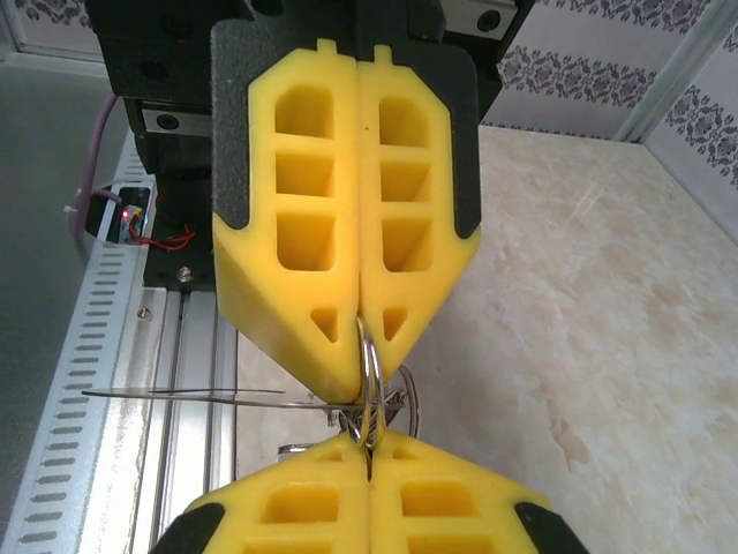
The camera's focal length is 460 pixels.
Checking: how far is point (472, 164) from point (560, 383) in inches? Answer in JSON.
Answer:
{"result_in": 15.4}
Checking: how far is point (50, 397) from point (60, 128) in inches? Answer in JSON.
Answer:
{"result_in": 13.3}
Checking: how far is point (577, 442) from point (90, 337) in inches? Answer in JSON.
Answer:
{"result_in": 16.3}
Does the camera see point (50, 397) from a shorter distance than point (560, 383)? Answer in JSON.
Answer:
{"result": true}
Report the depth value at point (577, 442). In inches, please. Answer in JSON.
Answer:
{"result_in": 15.4}
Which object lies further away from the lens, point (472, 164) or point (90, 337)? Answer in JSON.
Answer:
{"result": "point (90, 337)"}
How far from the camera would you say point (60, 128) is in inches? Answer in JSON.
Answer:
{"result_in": 19.9}
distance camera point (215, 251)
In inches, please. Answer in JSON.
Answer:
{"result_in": 3.2}
